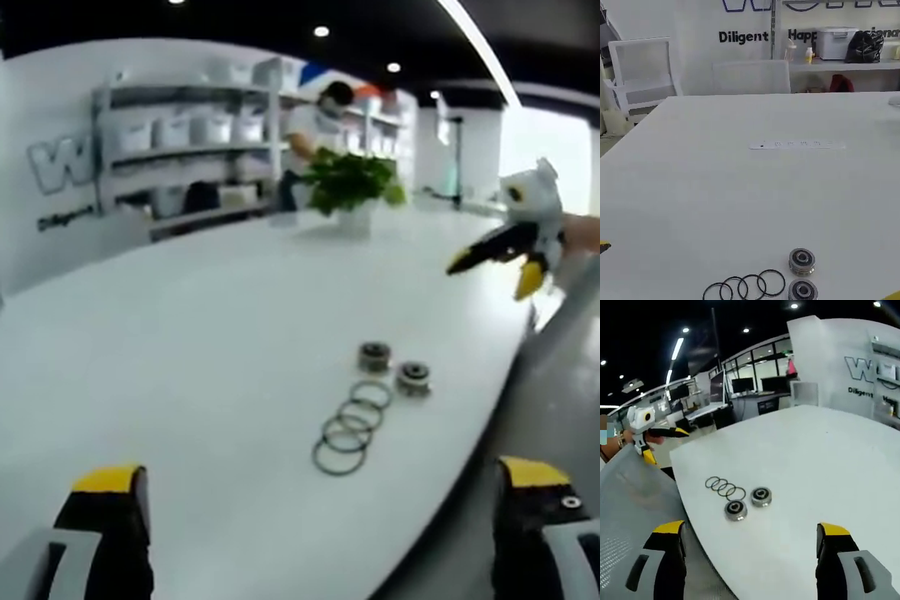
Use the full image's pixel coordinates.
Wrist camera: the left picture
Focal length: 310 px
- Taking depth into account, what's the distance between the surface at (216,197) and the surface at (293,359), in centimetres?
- About 226.0 centimetres apart.
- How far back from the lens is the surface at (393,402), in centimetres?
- 29.0 centimetres.
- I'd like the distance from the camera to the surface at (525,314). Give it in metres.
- Roughly 0.458 metres from the viewpoint.
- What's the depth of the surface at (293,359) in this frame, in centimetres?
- I'd say 37.0 centimetres.
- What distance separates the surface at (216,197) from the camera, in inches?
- Estimated at 91.8 inches.
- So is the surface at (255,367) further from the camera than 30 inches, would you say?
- No
